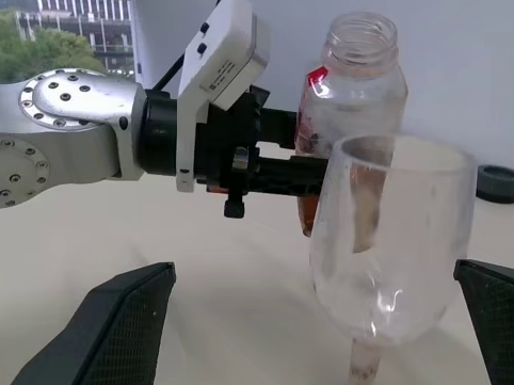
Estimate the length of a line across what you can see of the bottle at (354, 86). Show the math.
True size ≈ 6.1 cm
Edges: (307, 77), (406, 98)
Size in pixels = √((406 − 307)² + (98 − 77)²) = 101 px
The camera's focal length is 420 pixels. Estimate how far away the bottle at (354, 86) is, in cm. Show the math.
Depth = focal length × true size / size in pixels = 420 × 6.1 / 101 = 25.4 cm
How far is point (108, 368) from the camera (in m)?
0.066
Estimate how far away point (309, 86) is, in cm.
25.8
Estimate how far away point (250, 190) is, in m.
0.281
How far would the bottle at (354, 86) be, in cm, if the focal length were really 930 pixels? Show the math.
Depth = focal length × true size / size in pixels = 930 × 6.1 / 101 = 56.2 cm
